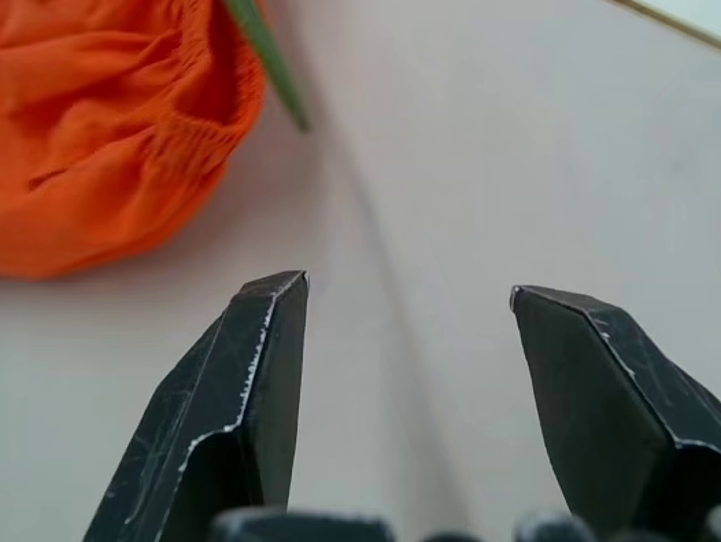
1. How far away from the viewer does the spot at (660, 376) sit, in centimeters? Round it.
6 cm, roughly.
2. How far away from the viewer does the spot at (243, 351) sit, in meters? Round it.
About 0.07 m.
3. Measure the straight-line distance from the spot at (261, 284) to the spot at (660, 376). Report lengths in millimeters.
Around 55 mm.
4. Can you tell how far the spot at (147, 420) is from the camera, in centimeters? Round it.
Approximately 6 cm.
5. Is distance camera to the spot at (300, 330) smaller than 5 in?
yes
